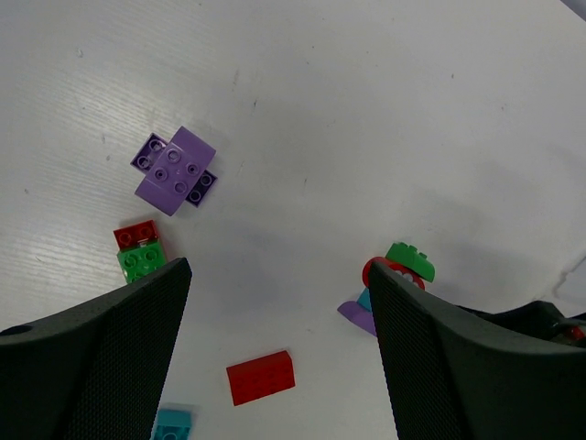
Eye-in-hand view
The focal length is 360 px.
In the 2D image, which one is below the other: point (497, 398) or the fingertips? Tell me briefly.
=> Point (497, 398) appears below the fingertips in the 2D image.
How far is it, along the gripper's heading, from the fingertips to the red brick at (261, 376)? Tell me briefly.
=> About 24 millimetres along the axis.
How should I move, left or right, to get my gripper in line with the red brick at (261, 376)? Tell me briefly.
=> Easy: left.
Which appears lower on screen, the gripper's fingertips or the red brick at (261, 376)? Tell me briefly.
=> In the image, the red brick at (261, 376) appears lower than the gripper's fingertips.
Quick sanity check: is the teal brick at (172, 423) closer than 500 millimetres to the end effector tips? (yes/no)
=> yes
